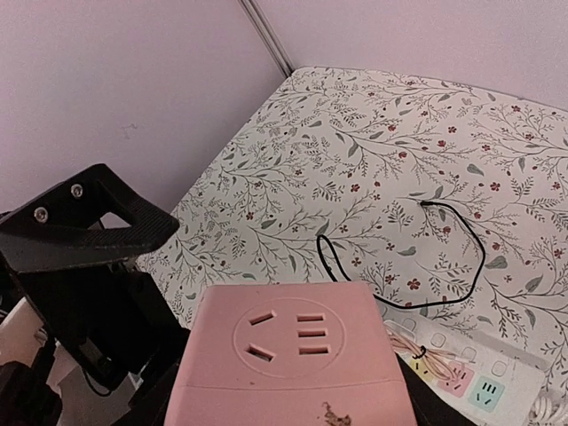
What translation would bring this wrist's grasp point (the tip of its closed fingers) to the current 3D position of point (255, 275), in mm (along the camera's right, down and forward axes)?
(-52, 56, 410)

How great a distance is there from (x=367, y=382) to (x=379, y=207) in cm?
42.4

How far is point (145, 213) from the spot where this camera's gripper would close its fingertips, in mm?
73

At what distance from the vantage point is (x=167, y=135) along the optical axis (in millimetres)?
693

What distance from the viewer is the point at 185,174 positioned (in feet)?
2.52

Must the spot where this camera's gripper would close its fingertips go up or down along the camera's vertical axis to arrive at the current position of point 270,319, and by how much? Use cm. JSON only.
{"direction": "up", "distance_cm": 2.0}

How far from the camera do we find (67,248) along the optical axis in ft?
0.28

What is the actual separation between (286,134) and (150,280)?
55.2 cm

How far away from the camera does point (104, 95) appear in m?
0.55

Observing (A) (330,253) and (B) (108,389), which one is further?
(A) (330,253)

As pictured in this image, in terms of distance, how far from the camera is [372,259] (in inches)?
16.79

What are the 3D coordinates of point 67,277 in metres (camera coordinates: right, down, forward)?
(-0.108, 0.033, 0.121)

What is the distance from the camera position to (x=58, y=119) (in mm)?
492

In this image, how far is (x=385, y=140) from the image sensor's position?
53.2 centimetres

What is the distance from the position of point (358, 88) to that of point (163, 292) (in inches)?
24.64

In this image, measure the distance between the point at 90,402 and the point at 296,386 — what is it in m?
0.74

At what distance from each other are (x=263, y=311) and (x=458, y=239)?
1.252 feet

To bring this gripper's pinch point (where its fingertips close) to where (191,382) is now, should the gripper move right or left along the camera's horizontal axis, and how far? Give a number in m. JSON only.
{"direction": "left", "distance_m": 0.024}

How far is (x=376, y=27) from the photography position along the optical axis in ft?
1.79

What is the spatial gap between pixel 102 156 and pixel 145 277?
1.847 feet

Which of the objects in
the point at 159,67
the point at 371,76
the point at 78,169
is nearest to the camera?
the point at 78,169

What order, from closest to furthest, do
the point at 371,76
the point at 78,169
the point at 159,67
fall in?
the point at 78,169
the point at 159,67
the point at 371,76

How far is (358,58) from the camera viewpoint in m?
0.66

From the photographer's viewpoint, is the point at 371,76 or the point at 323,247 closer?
the point at 323,247

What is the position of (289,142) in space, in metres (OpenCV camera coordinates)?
(0.009, -0.151, 0.652)

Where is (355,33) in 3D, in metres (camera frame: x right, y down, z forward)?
(0.159, -0.405, 0.596)

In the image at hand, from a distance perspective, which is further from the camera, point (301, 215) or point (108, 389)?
point (301, 215)
